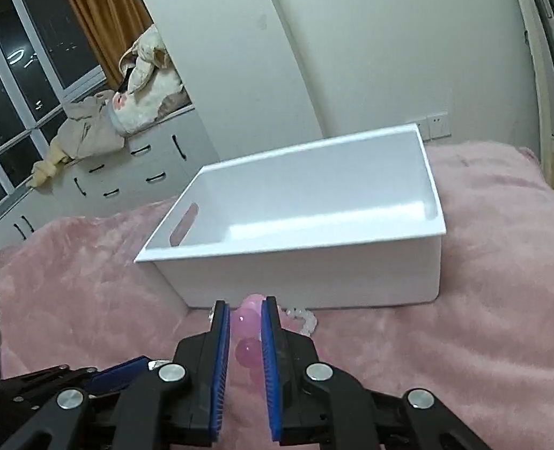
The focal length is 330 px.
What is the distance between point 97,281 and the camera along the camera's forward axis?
493 mm

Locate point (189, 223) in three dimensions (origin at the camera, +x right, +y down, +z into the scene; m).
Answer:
(-0.110, -0.001, 0.404)

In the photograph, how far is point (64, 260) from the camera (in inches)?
23.32

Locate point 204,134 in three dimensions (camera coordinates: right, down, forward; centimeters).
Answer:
(-32.7, -41.1, 143.6)

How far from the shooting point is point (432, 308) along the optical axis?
261 millimetres

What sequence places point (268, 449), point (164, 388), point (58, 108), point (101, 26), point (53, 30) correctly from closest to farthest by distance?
point (164, 388)
point (268, 449)
point (101, 26)
point (53, 30)
point (58, 108)

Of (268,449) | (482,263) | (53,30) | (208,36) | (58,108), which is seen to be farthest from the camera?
(58,108)

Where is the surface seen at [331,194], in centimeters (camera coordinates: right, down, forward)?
(6.8, -3.7, 40.2)

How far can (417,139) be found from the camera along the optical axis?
325 mm

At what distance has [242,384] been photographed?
10.69 inches

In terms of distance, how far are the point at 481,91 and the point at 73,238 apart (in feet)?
4.453

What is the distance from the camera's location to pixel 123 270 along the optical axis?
495mm

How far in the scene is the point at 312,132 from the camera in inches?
41.00

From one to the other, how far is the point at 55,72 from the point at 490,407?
2.821 meters

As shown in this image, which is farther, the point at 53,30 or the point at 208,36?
the point at 53,30

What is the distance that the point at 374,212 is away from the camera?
1.301 ft

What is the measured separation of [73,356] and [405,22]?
120.9 centimetres

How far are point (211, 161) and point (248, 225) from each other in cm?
112.3

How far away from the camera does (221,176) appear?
427 mm

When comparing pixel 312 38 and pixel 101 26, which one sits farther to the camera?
pixel 101 26

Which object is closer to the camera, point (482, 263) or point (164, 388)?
point (164, 388)

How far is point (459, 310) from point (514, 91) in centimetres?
112.9

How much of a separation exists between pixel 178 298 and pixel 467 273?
0.305 meters
